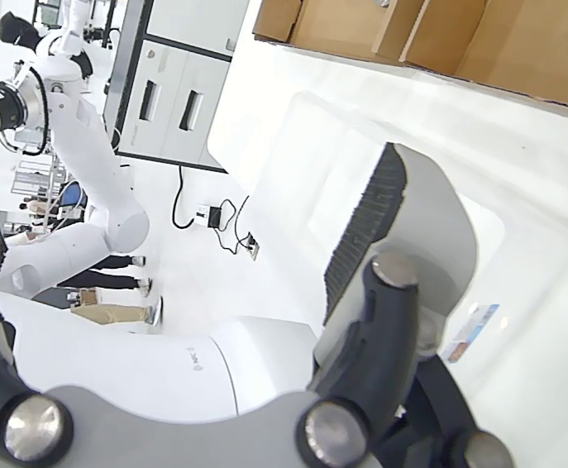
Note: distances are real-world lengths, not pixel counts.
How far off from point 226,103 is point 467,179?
58.5cm

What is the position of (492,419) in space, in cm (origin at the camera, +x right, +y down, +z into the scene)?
(16.5, 15.0, 38.4)

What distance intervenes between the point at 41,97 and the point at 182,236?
2.735 m

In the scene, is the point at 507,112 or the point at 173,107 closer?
the point at 507,112

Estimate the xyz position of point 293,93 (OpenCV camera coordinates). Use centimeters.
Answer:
(1.1, -22.8, 65.2)

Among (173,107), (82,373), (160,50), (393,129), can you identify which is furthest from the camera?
(173,107)

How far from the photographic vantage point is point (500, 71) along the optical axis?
0.384m

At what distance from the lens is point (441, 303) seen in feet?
0.290

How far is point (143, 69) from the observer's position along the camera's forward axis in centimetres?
96.3

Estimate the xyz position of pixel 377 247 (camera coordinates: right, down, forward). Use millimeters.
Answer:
(18, 3, 89)

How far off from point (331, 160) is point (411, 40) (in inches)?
8.54

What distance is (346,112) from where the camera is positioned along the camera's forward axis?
0.547 meters

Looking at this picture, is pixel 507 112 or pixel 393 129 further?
pixel 393 129

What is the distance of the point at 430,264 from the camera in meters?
0.088

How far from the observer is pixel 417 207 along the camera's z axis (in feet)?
0.291

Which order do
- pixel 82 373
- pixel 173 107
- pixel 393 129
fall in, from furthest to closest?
pixel 173 107 > pixel 393 129 > pixel 82 373

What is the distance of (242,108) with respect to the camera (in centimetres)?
79.7

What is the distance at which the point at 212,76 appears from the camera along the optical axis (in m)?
1.070

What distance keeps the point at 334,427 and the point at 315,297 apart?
0.515 metres

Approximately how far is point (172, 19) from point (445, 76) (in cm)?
80.8

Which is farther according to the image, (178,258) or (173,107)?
(178,258)

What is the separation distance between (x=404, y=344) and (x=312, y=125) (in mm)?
560

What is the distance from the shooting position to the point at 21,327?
40.6 centimetres
